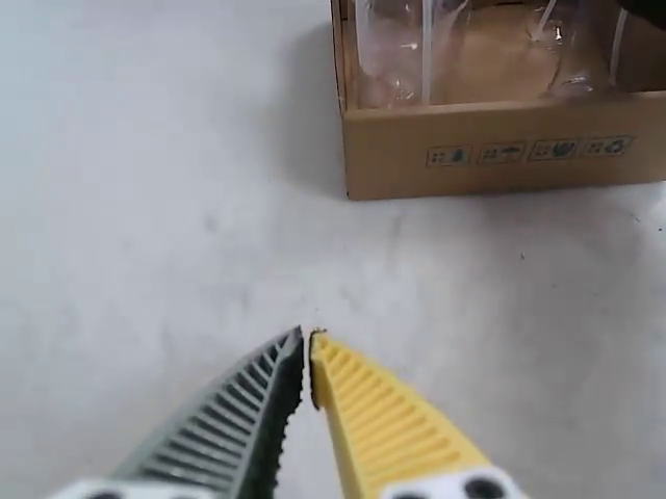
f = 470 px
[request] Order the spot at column 520, row 342 and the spot at column 206, row 113 by distance to the camera: which is closest?
[reply] spot at column 520, row 342
[request] Order the spot at column 567, row 31 and the spot at column 424, row 182 by distance to the camera: which is closest?
[reply] spot at column 424, row 182
[request] Order the spot at column 18, row 282 and the spot at column 178, row 68 by distance to the camera: which is closest?
[reply] spot at column 18, row 282
[request] Quick one: depth of the spot at column 357, row 258? [inches] Digits only.
[reply] 8.3
[request] Please estimate how far the spot at column 178, row 68 lies from the spot at column 206, row 113. [inches] Digits only.
[reply] 1.8
